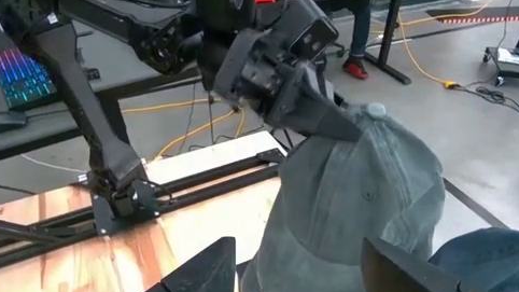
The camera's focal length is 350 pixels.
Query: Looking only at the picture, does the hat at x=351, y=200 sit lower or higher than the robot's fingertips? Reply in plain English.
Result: In the picture, the hat at x=351, y=200 appears higher than the robot's fingertips.
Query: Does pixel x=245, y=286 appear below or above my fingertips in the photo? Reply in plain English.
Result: In the photo, pixel x=245, y=286 is below the fingertips.
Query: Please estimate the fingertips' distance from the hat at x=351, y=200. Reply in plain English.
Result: The separation between the fingertips and the hat at x=351, y=200 measures 229 mm.
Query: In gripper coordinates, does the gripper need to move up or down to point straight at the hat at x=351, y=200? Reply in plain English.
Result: In the gripper frame, the vertical direction toward the hat at x=351, y=200 is down.
